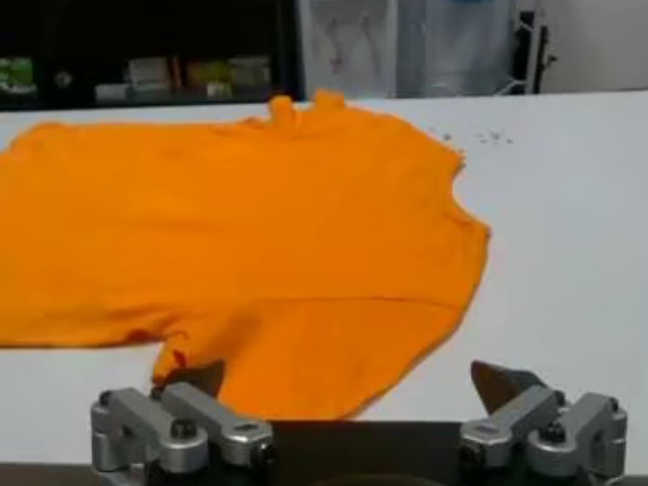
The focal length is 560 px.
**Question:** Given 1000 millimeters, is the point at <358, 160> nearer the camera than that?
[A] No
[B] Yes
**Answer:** B

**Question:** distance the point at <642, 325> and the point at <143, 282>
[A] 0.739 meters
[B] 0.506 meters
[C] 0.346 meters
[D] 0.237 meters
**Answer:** C

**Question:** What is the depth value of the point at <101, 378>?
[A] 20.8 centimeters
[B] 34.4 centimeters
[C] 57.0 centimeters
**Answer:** B

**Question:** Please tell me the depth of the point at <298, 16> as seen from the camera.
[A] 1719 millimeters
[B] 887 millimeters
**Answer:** A

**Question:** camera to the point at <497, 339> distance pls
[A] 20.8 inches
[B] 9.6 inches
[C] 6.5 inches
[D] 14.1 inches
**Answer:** D

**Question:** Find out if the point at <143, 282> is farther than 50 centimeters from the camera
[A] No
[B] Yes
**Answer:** A

